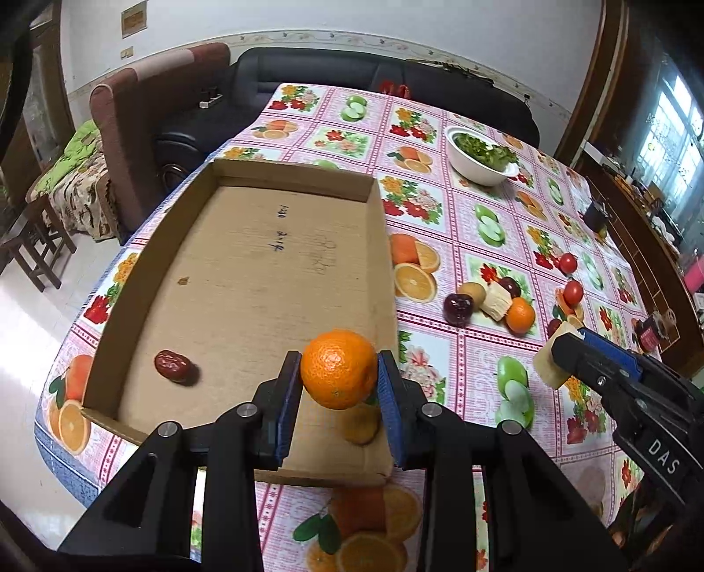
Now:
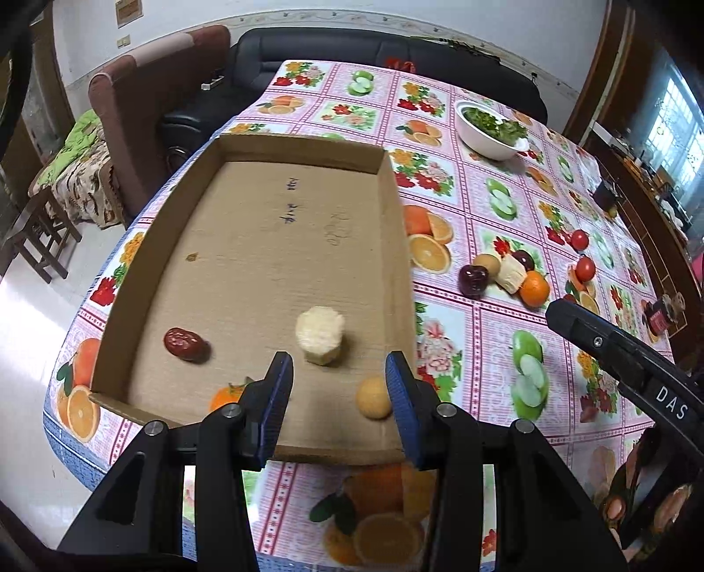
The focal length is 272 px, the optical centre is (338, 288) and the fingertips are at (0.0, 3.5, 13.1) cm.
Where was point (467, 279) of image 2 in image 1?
[452, 307]
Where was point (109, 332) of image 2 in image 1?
[102, 350]
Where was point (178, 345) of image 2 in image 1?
[168, 367]
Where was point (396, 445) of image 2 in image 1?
[378, 469]
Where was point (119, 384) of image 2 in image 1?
[111, 401]
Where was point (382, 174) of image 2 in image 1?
[371, 203]
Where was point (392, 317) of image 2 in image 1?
[375, 346]
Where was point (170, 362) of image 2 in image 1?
[160, 383]
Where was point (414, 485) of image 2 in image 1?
[396, 506]
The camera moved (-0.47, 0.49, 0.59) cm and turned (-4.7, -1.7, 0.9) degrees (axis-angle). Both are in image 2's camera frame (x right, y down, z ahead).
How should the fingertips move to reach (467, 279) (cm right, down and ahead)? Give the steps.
Match in image 1: (452, 307)
Lens distortion: small
Corrected for the turn = (452, 307) rotated by (4.7, 1.7, -0.9) degrees = (461, 283)
Shift in x = 461 − 467 = -6 px, too small to triangulate
Estimated depth ≈ 21.3 cm
Right of the camera ≈ 11.0 cm
Down from the camera ≈ -0.8 cm
From the fingertips = (right, down, depth) − fingertips = (11.0, -0.8, 21.3) − (0.0, 3.5, 13.1) = (11.0, -4.3, 8.2) cm
Is that point where the fingertips would close? no
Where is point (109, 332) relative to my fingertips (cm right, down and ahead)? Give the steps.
Match in image 1: (102, 350)
Lens distortion: too large to triangulate
Estimated depth ≈ 13.8 cm
Right of the camera ≈ -16.0 cm
Down from the camera ≈ 3.1 cm
From the fingertips = (right, down, depth) − fingertips = (-16.0, 3.1, 13.8) − (0.0, 3.5, 13.1) = (-16.0, -0.4, 0.7) cm
Is that point where the fingertips would close? no
